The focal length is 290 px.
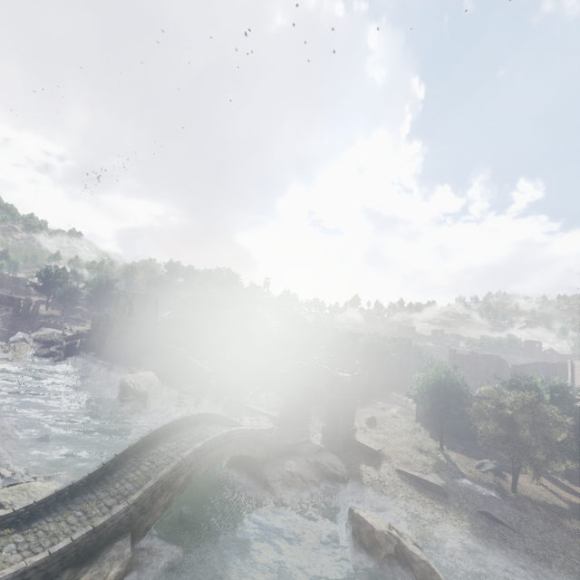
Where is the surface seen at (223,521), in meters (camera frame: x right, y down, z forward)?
(-4.02, 13.99, 17.52)

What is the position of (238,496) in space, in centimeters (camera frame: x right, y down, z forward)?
(-355, 1429, 2009)

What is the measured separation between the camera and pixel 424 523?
19.7 metres

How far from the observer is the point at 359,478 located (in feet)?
76.3

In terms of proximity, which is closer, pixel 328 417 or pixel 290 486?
pixel 290 486

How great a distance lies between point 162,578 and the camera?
1280 centimetres

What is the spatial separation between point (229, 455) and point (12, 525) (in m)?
10.0

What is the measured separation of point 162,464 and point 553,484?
3479cm

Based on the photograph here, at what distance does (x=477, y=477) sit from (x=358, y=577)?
54.1 feet

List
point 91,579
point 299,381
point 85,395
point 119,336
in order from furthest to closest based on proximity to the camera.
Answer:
point 119,336, point 85,395, point 299,381, point 91,579

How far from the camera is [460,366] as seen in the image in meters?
68.8

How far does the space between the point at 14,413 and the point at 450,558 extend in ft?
118

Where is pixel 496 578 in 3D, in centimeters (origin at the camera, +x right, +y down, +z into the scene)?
(1157, 1620, 1628)

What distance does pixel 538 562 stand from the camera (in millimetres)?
17328

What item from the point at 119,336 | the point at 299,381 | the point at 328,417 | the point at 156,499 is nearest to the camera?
the point at 156,499

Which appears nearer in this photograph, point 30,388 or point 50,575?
point 50,575

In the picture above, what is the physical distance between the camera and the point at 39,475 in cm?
1730

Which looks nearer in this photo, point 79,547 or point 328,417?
point 79,547

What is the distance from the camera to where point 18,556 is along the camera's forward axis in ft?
37.1

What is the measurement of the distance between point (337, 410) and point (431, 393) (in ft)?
33.7

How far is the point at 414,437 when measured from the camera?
3272 cm

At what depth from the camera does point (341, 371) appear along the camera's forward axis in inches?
1259

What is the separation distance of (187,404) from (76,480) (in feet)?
70.7
